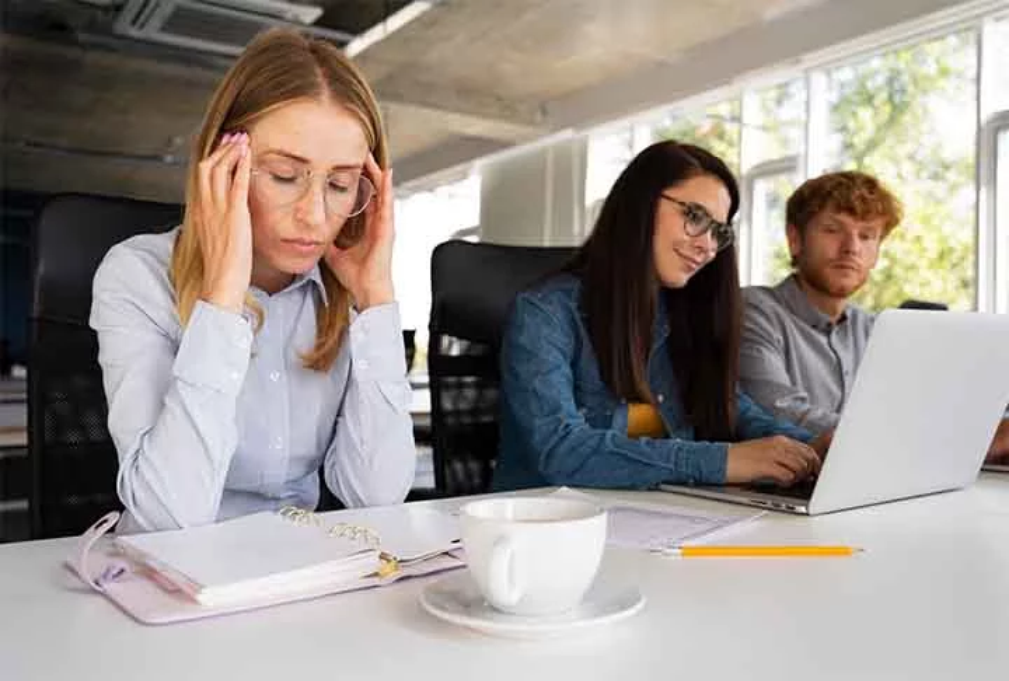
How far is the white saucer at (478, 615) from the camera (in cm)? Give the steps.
Edge pixels: (420, 595), (637, 612)
Physical span across the view ~ 14.4 cm
Apparent span = sqrt((637 - 420)**2 + (612 - 595)**2) = 218 px
Focal length ~ 960 px
Distance from the camera = focal length * physical span / apparent span = 960 * 14.4 / 218 = 63.4 cm
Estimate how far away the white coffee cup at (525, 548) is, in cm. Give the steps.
Edge pixels: (461, 541), (606, 541)
Physical span across the view ~ 9.1 cm
Apparent span = 606 - 461 = 145 px
Distance from the camera = focal length * physical span / apparent span = 960 * 9.1 / 145 = 60.2 cm
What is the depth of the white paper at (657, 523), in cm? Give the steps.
Edge pixels: (552, 493), (756, 519)
Physical span across the view ~ 21.4 cm
Apparent span = sqrt((756 - 552)**2 + (519 - 493)**2) = 206 px
Distance from the camera = focal length * physical span / apparent span = 960 * 21.4 / 206 = 99.7 cm
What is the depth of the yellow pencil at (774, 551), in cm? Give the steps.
Edge pixels: (663, 550), (861, 550)
Physical span across the view ~ 18.0 cm
Apparent span = 861 - 663 = 198 px
Distance from the camera = focal length * physical span / apparent span = 960 * 18.0 / 198 = 87.3 cm
